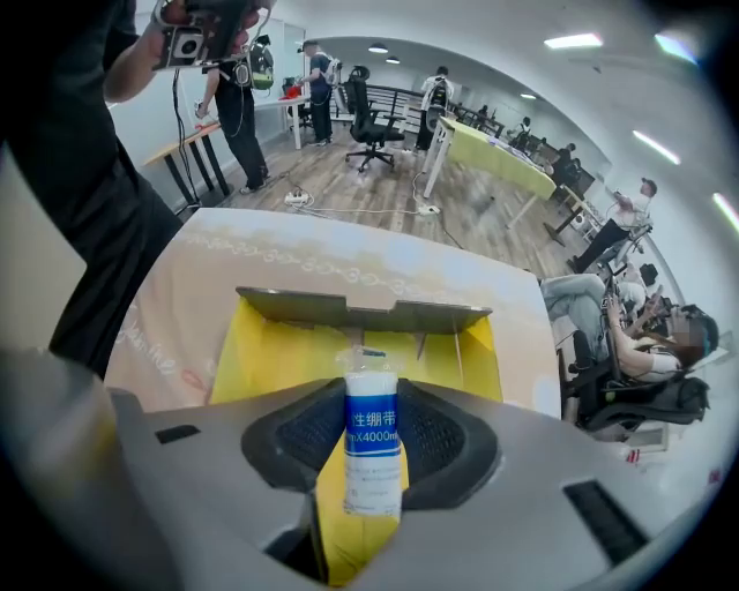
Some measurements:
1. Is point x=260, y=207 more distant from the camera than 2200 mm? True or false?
false
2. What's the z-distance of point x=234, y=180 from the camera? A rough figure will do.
158 cm
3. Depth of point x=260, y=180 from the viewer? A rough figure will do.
146 cm
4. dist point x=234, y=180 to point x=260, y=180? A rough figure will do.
55 cm
